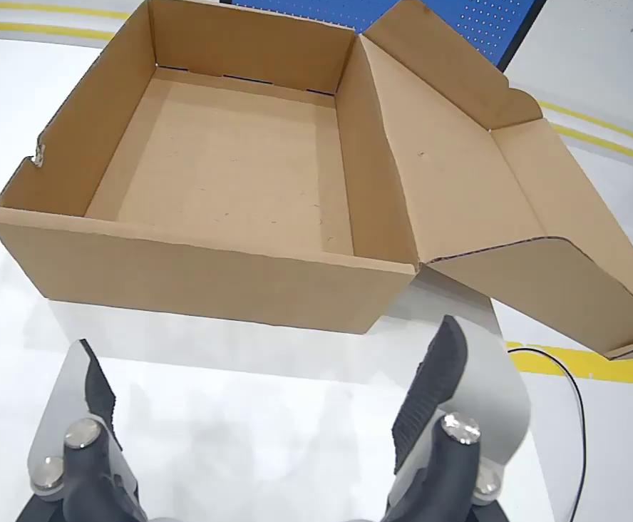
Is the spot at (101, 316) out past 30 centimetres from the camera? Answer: no
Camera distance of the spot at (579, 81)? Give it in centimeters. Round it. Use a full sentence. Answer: The distance from the camera to the spot at (579, 81) is 206 centimetres.
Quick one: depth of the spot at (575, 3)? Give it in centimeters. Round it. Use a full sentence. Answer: The estimated depth of the spot at (575, 3) from the camera is 180 centimetres.
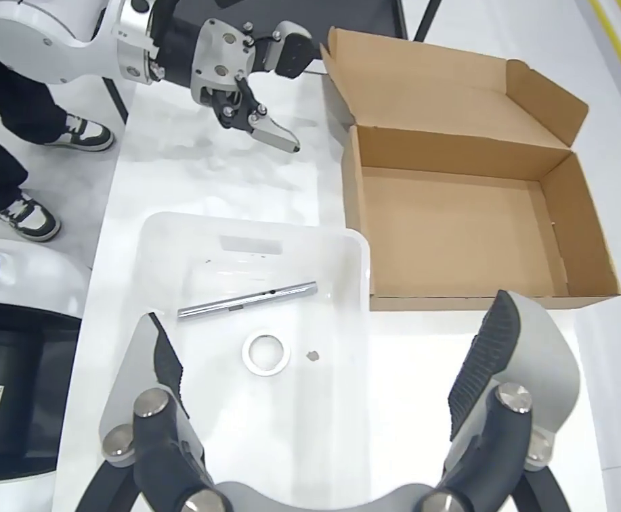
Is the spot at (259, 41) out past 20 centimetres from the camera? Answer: yes
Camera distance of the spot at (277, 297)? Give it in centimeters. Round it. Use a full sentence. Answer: The distance from the camera to the spot at (277, 297) is 36 centimetres.
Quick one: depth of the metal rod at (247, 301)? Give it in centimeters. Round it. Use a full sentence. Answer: The estimated depth of the metal rod at (247, 301) from the camera is 36 centimetres.
